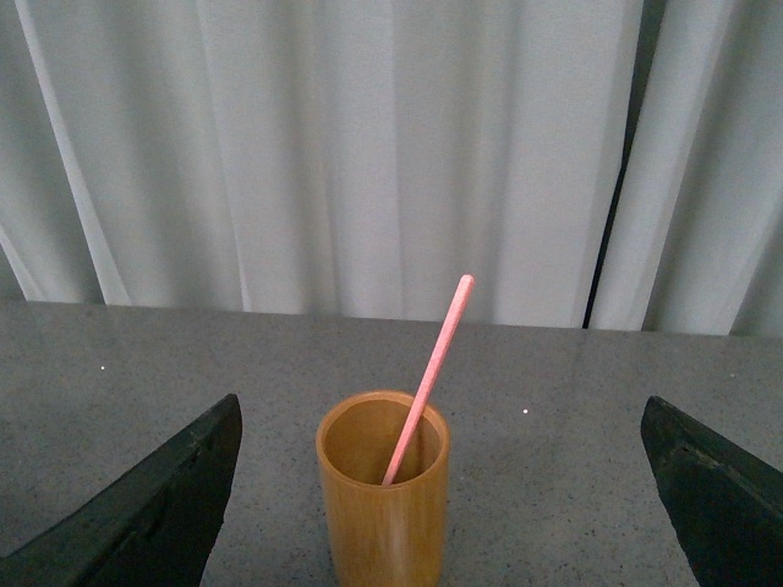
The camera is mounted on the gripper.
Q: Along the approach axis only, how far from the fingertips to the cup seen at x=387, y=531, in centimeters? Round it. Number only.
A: 10
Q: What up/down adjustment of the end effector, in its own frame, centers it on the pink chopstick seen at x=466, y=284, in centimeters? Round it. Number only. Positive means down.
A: 7
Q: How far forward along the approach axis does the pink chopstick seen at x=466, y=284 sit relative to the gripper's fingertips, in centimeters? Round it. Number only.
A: 18
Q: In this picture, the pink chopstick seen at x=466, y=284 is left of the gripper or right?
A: right
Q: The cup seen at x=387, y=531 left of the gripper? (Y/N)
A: Y
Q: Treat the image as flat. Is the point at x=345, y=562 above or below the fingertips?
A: below
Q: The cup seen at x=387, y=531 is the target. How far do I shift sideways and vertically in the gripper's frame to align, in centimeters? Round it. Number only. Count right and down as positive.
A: -1, 18
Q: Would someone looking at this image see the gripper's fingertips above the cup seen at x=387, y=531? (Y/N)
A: Y
